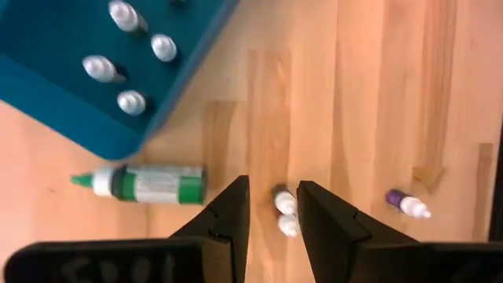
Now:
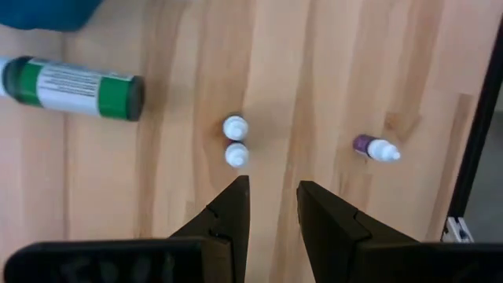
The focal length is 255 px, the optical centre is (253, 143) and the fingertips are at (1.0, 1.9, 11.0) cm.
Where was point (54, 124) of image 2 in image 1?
[140, 212]
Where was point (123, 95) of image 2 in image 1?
[197, 188]
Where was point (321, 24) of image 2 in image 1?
[346, 101]
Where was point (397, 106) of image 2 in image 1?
[422, 160]
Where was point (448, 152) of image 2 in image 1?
[478, 197]
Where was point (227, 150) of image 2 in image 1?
[280, 221]
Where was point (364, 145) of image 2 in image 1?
[396, 201]
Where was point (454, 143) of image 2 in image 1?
[482, 188]
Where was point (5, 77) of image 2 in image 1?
[113, 184]
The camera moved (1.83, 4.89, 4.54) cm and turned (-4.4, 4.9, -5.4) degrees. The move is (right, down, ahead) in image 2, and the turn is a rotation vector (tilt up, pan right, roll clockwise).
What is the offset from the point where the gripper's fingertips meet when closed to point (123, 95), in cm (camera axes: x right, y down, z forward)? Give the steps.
Match in image 1: (197, 188)
Lens distortion: small
Corrected for the turn = (197, 188) rotated by (4.4, -4.9, 5.4) degrees = (171, 162)
Shift in y = 162 - 95 = 67 px
Pixels from centre = 162 - 143 = 19 px
Depth = (focal length * move down - pixels from centre * move ahead) / shift = (255 * 4.89 - 19 * 4.54) / 67 = (1246.95 - 86.26) / 67 = 1160.69 / 67 = 17.3 cm
Right of the camera = (x - centre x) * depth / focal length = (123 - 253) * 17.3 / 255 = -8.8 cm
Down from the camera = (y - centre y) * depth / focal length = (95 - 143) * 17.3 / 255 = -3.3 cm
Offset = (right, down, depth) - fingertips = (-8.8, -3.3, 17.3) - (1.0, 1.9, 11.0) = (-9.8, -5.2, 6.3) cm
Would the fingertips close on that exact spot? no
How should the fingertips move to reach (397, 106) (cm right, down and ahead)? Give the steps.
Match in image 1: (422, 160)
Lens distortion: small
Corrected for the turn = (422, 160) rotated by (4.4, -4.9, 5.4) degrees = (390, 154)
Shift in y = 154 - 106 = 48 px
Pixels from centre = 154 - 143 = 11 px
Depth = (focal length * move down - pixels from centre * move ahead) / shift = (255 * 4.89 - 11 * 4.54) / 48 = (1246.95 - 49.94) / 48 = 1197.01 / 48 = 24.9 cm
Right of the camera = (x - centre x) * depth / focal length = (397 - 253) * 24.9 / 255 = 14.1 cm
Down from the camera = (y - centre y) * depth / focal length = (106 - 143) * 24.9 / 255 = -3.6 cm
Offset = (right, down, depth) - fingertips = (14.1, -3.6, 24.9) - (1.0, 1.9, 11.0) = (13.1, -5.5, 13.9) cm
Would the fingertips close on that exact spot? no
